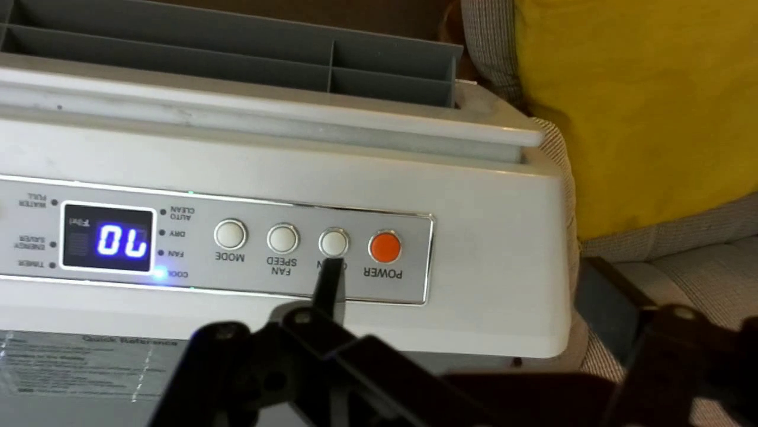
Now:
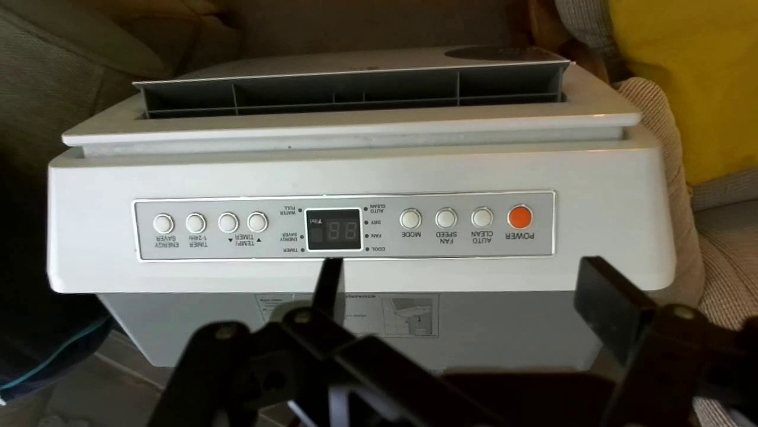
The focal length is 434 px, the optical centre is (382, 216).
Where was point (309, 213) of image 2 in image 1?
[69, 209]
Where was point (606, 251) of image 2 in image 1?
[490, 303]
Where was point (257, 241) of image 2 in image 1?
out of view
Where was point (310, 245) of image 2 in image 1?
[66, 259]
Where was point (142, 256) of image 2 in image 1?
out of view
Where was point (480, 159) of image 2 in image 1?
[339, 162]
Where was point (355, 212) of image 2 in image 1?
[146, 215]
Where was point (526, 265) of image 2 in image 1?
[389, 315]
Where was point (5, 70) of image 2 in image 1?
out of view
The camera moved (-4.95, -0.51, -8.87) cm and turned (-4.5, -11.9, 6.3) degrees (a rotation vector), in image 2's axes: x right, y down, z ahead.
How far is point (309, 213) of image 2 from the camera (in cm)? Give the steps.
In image 1: (69, 209)
Lens distortion: small
Corrected for the turn = (69, 209) rotated by (4.5, 11.9, -6.3) degrees = (188, 203)
Shift in x = 188 - 309 = -121 px
Pixels from centre = 188 - 382 = -194 px
Depth = (focal length · move right - pixels from centre · move ahead) / shift = (434 · (-4.95) - (-194) · (-8.87)) / (-121) = (-2148.3 - 1720.78) / (-121) = -3869.08 / (-121) = 32.0 cm
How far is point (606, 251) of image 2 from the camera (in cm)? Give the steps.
In image 1: (490, 303)
Lens distortion: small
Corrected for the turn = (490, 303) rotated by (4.5, 11.9, -6.3) degrees = (598, 255)
Shift in x = 598 - 606 = -8 px, too small to triangulate
Estimated depth ≈ 31.2 cm
